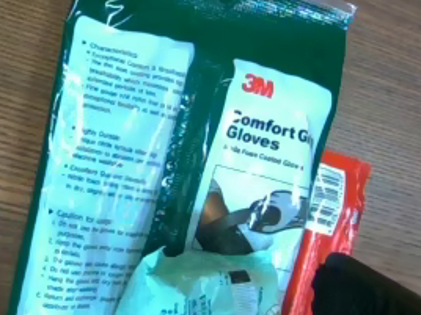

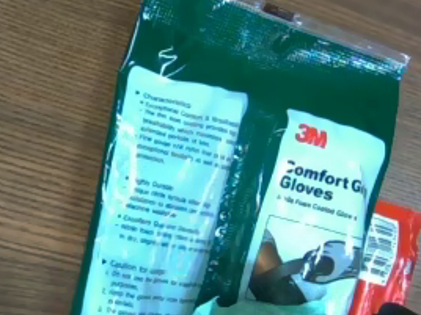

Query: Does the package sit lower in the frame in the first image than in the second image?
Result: no
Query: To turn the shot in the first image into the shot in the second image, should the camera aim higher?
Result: yes
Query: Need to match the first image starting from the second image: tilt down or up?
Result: down
